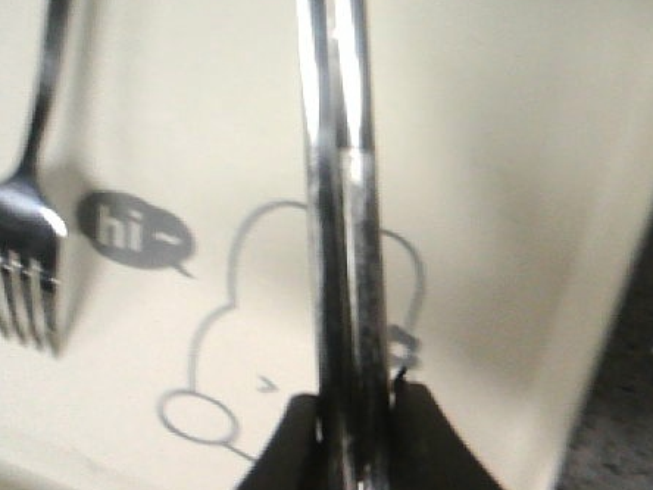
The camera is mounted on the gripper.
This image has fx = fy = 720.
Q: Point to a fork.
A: (21, 242)
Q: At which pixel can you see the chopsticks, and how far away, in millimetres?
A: (330, 131), 104 millimetres
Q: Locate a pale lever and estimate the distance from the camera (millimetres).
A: not found
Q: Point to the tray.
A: (543, 131)
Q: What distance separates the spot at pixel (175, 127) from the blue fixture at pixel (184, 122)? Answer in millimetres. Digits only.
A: blue fixture not visible
